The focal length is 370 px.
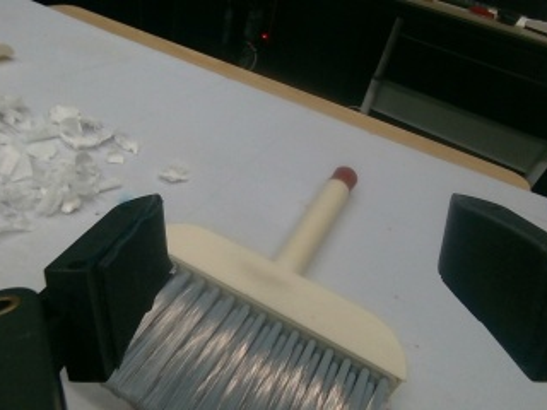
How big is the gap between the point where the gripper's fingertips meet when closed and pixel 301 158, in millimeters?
257

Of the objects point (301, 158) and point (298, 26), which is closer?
point (301, 158)

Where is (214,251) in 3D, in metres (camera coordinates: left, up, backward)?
(0.037, -0.029, -0.233)

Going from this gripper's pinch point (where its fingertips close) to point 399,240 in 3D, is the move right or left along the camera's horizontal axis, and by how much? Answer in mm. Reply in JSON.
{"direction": "right", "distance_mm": 91}

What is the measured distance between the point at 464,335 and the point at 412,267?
0.057m

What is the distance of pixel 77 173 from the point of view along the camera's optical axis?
281 millimetres

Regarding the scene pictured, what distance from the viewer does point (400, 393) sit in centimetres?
19.6

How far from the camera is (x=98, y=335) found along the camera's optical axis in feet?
0.213

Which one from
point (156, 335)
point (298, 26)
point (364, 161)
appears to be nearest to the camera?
point (156, 335)

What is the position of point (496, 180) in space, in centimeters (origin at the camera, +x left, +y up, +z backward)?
(-25.0, 2.8, -41.3)

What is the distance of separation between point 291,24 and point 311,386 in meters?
1.980

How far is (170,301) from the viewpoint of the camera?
0.205m

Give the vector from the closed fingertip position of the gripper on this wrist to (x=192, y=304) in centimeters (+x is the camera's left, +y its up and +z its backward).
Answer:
(5.4, -4.9, -9.4)

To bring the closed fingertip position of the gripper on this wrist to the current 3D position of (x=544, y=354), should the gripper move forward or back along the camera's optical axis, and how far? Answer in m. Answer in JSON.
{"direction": "back", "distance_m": 0.045}

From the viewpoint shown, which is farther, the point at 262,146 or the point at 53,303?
the point at 262,146

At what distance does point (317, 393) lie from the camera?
17.8 cm

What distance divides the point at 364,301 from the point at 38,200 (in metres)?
0.228

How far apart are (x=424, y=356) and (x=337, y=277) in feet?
0.228

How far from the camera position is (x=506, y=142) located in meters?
1.524

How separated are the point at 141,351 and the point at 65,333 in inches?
5.09

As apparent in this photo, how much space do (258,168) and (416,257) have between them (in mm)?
151

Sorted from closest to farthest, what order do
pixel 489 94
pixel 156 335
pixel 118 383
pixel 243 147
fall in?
pixel 118 383
pixel 156 335
pixel 243 147
pixel 489 94

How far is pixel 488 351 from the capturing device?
230 mm

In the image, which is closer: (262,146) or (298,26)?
(262,146)

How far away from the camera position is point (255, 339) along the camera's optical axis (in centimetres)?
19.7

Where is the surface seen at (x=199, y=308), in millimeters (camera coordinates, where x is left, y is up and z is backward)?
(41, -57, -205)

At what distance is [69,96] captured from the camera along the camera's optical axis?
1.208 ft
